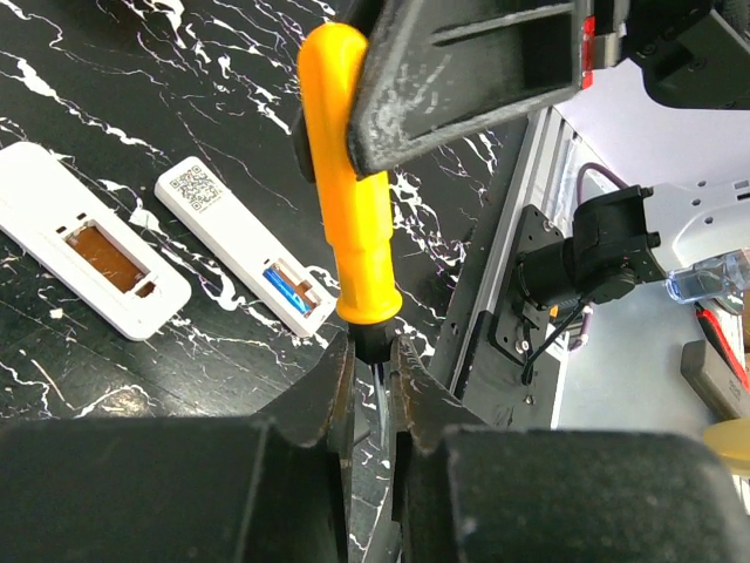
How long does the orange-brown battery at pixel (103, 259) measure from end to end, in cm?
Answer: Along its longest axis, the orange-brown battery at pixel (103, 259) measures 4.4 centimetres.
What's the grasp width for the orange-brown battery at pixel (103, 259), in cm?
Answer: The span of the orange-brown battery at pixel (103, 259) from edge to edge is 1.7 centimetres.
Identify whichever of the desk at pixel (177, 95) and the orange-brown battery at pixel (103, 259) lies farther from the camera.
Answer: Comparing how far the desk at pixel (177, 95) and the orange-brown battery at pixel (103, 259) are from the camera, the farther is the desk.
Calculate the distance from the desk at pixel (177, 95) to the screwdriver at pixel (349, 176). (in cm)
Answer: Taking depth into account, the desk at pixel (177, 95) and the screwdriver at pixel (349, 176) are 30.5 centimetres apart.
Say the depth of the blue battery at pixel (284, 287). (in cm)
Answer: The z-distance from the camera to the blue battery at pixel (284, 287) is 33.1 centimetres.
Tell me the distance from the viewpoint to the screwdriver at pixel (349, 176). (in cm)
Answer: From where the picture was taken, the screwdriver at pixel (349, 176) is about 10.6 centimetres away.
